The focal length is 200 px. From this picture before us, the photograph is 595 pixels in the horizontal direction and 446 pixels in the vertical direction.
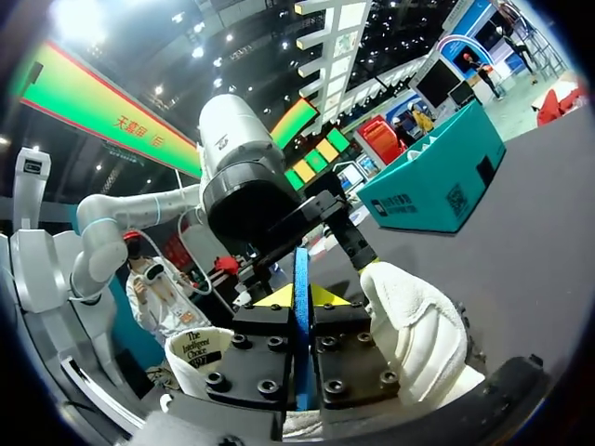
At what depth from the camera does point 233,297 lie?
6.544 feet

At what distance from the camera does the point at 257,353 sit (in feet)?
0.198

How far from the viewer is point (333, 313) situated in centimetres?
8.0

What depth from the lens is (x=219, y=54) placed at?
146.98 inches

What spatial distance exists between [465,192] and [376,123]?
8068mm

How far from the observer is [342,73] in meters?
6.266

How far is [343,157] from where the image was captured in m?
7.877

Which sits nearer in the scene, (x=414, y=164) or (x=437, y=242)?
(x=414, y=164)

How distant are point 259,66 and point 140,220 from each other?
6.339 meters

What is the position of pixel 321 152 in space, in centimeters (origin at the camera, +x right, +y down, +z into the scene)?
(87.9, -252.4, 775.5)

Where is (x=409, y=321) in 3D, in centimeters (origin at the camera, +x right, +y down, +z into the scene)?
(5.5, 5.3, 7.7)

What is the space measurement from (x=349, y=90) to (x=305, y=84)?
2297 mm

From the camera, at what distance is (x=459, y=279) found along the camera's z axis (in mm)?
169

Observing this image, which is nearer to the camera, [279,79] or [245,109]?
[245,109]

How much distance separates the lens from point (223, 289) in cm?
192.7

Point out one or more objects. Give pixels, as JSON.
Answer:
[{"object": "shoe", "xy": [418, 325]}]

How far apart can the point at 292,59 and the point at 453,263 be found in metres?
7.010
